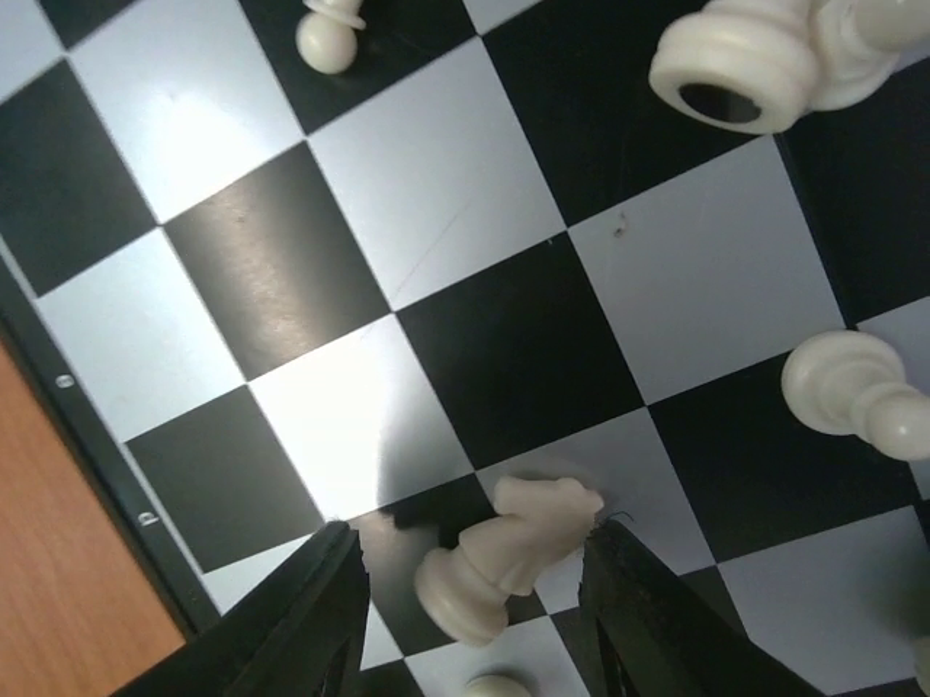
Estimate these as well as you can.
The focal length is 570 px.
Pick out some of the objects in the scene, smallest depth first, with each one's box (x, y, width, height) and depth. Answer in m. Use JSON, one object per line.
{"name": "white pawn chess piece", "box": [782, 331, 148, 131], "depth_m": 0.079}
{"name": "white pawn chess piece", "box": [296, 0, 70, 74], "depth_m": 0.082}
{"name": "white pawn chess piece", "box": [414, 476, 189, 170], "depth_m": 0.091}
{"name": "black and white chessboard", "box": [0, 0, 930, 697], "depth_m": 0.099}

